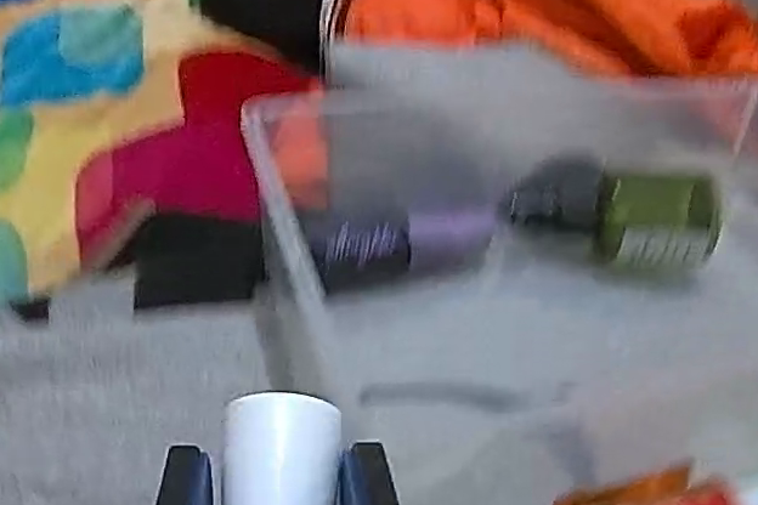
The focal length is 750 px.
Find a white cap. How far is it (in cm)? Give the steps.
Location: (282, 441)
Endpoints: (223, 464), (337, 467)
Size in the image = √((337 − 223)² + (467 − 464)²) = 114 px
Physical size ≈ 1.9 cm
Distance from the camera = focal length × physical size / size in the image = 750 × 1.9 / 114 = 12.5 cm
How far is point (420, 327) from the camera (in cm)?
28.8
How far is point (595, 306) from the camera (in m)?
0.30
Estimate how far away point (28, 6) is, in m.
0.64
